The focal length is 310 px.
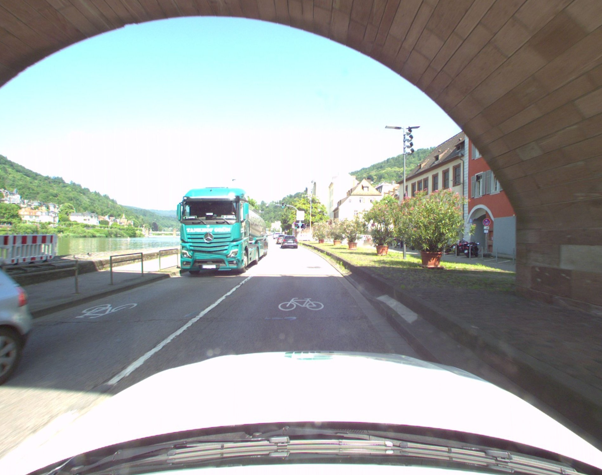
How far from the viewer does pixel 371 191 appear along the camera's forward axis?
70.7m

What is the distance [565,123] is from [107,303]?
9719 mm

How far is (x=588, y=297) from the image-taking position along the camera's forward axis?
4.24m

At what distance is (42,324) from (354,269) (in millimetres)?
9290

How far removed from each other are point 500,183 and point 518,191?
39cm

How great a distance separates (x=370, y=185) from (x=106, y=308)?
69316 millimetres

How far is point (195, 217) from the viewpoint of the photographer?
12450 millimetres

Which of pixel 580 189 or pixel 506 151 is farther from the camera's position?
pixel 506 151

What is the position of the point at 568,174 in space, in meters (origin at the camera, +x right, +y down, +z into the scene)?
(3.72, -0.86, 4.21)

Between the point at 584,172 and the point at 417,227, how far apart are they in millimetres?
7562

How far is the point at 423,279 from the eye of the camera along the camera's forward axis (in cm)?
788

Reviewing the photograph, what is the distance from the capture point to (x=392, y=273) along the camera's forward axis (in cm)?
894

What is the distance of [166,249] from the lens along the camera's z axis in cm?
2235

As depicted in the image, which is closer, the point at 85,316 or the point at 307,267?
the point at 85,316

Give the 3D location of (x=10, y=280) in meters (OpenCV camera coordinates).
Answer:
(-3.38, 0.50, 3.61)

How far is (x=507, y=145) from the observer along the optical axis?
16.1ft

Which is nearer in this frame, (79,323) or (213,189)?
(79,323)

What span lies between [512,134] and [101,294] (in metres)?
9.89

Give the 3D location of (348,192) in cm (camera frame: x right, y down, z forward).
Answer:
(1200, -1133, 7698)

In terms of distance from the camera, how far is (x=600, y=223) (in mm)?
4068

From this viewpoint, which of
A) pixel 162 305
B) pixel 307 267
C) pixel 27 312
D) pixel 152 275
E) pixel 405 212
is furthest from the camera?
pixel 307 267

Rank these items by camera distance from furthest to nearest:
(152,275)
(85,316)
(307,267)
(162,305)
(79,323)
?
(307,267) > (152,275) > (162,305) > (85,316) > (79,323)

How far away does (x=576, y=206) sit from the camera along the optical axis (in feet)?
14.2
